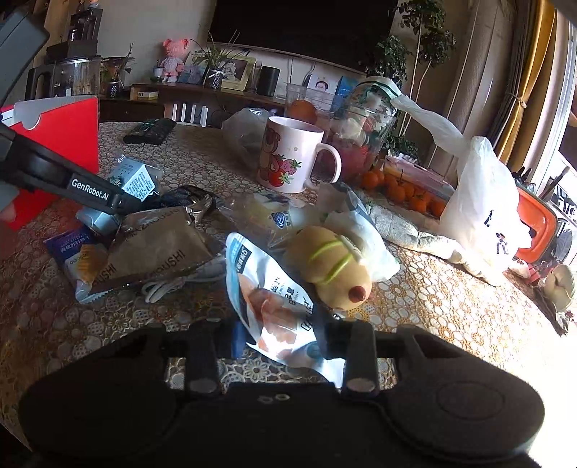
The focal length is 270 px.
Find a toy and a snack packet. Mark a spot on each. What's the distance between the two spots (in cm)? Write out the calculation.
Toy: at (325, 259), depth ≈ 19.5 cm
Snack packet: at (157, 244), depth ≈ 15.9 cm
Difference in the image plane ≈ 11.2 cm
Depth difference = 19.5 - 15.9 = 3.6 cm
Total distance = sqrt(difference in the image plane^2 + depth difference^2) = sqrt(11.2^2 + 3.6^2) = 11.8 cm
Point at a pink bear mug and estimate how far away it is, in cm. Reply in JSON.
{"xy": [291, 145], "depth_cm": 33.0}
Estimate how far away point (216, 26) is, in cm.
137.0
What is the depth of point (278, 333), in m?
0.131
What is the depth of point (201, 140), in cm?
49.7
